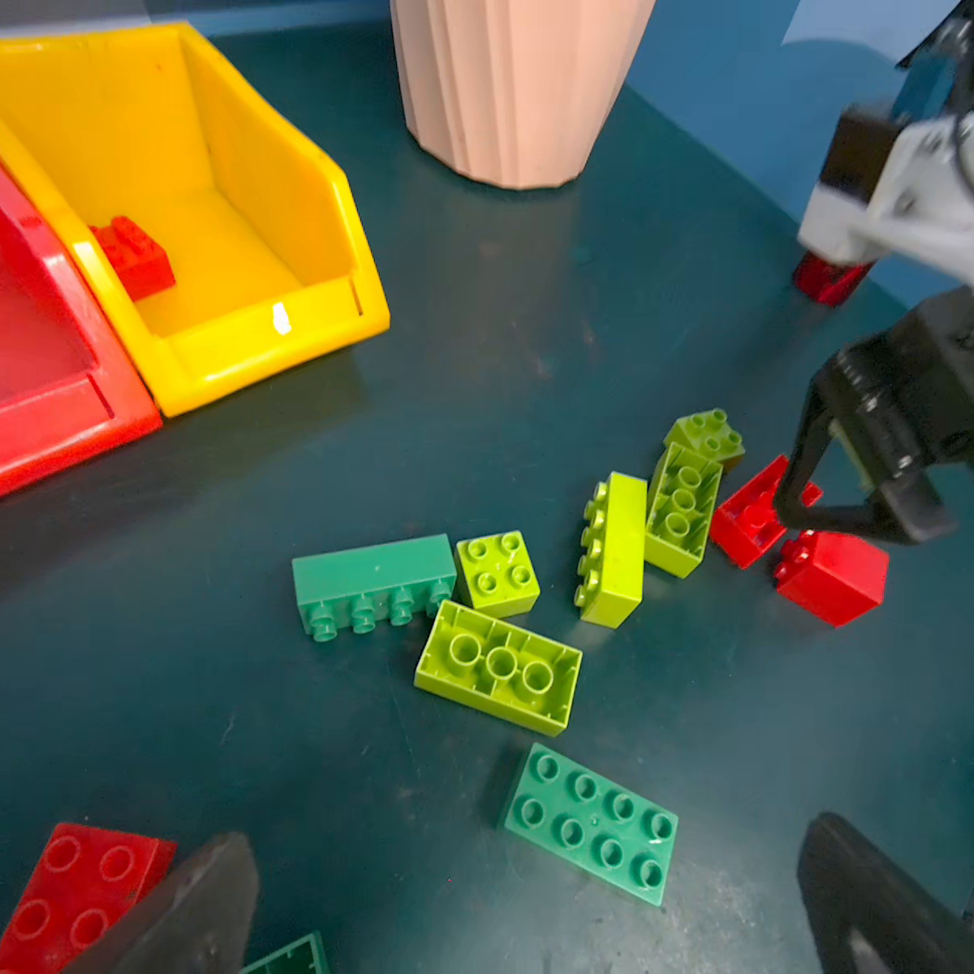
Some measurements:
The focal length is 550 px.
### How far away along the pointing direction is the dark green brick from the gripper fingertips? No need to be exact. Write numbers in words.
Seven centimetres.

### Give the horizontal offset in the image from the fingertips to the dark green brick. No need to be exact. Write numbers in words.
Three centimetres to the right.

